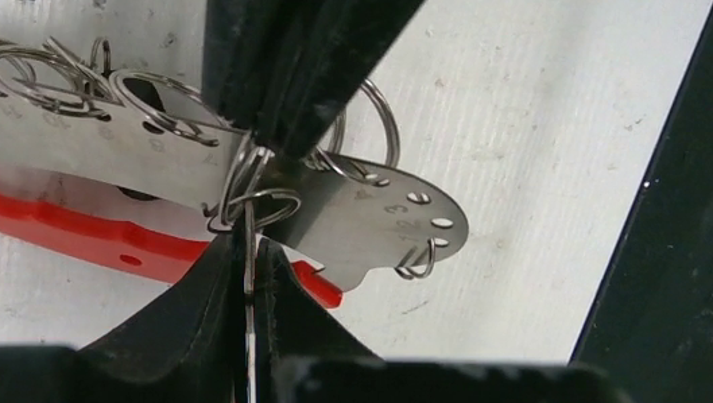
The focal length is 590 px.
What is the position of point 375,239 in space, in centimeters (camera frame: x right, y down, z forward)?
(0.4, 0.9, 14.8)

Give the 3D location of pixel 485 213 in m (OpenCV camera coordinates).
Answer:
(0.048, 0.004, 0.233)

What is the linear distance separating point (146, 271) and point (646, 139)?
0.20 m

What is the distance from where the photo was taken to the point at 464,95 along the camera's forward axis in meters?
0.21

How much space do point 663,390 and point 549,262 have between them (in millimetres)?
107

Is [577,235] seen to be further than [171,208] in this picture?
Yes

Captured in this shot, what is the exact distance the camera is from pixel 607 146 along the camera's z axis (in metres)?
0.25

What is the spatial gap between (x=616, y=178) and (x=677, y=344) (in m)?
0.10

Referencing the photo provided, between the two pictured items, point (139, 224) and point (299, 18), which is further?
point (139, 224)

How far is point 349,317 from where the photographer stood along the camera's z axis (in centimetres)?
22.3

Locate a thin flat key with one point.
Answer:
(248, 271)

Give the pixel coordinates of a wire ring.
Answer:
(259, 206)

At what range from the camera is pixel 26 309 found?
0.17m

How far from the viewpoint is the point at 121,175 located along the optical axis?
0.456ft

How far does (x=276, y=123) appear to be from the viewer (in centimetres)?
7.7

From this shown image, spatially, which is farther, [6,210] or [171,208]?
[171,208]

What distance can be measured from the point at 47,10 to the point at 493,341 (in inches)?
8.23

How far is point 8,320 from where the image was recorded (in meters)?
0.17

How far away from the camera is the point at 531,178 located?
0.24 metres

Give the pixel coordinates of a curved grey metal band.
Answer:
(38, 123)
